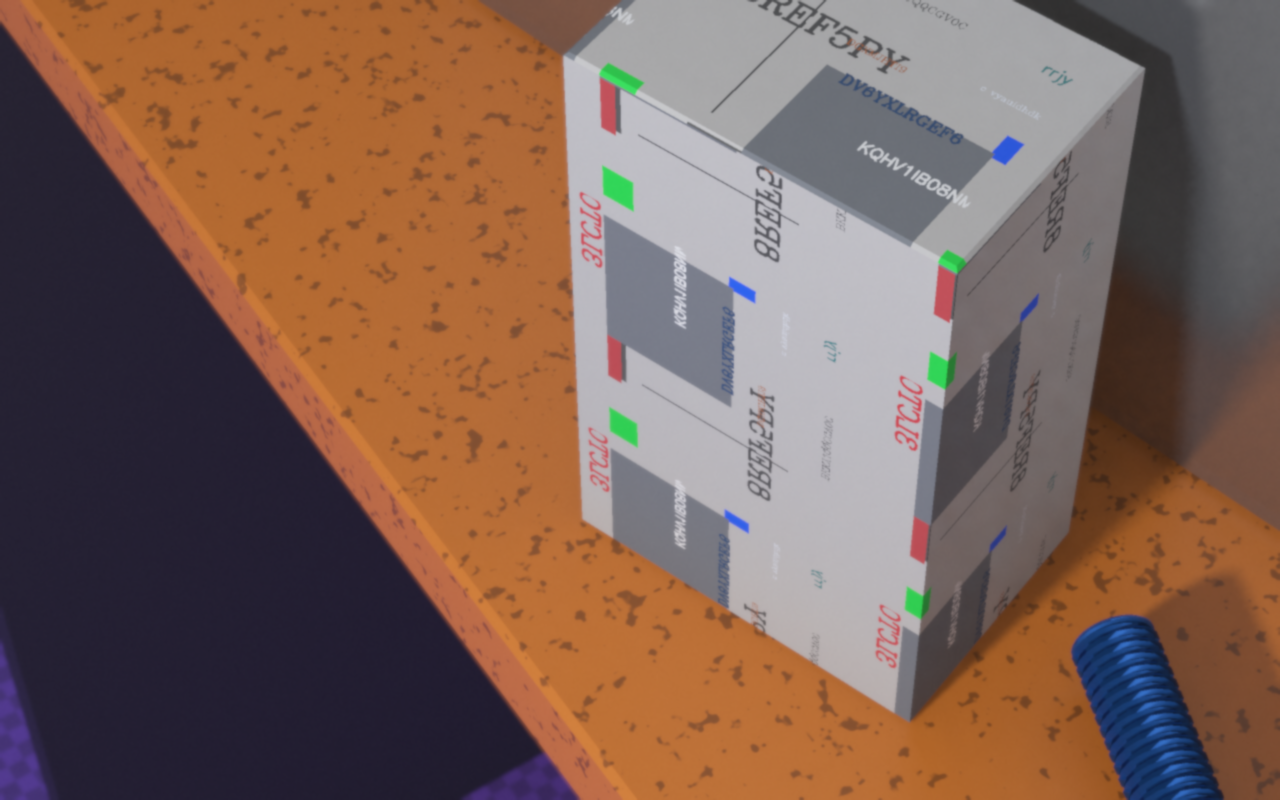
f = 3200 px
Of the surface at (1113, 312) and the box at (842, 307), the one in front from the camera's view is the box at (842, 307).
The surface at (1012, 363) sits 646 mm from the camera.
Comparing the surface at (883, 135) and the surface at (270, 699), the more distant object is the surface at (270, 699).
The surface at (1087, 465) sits 758 mm from the camera.
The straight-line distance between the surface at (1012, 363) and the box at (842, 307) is 44 mm.
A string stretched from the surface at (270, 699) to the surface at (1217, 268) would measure 910 mm.
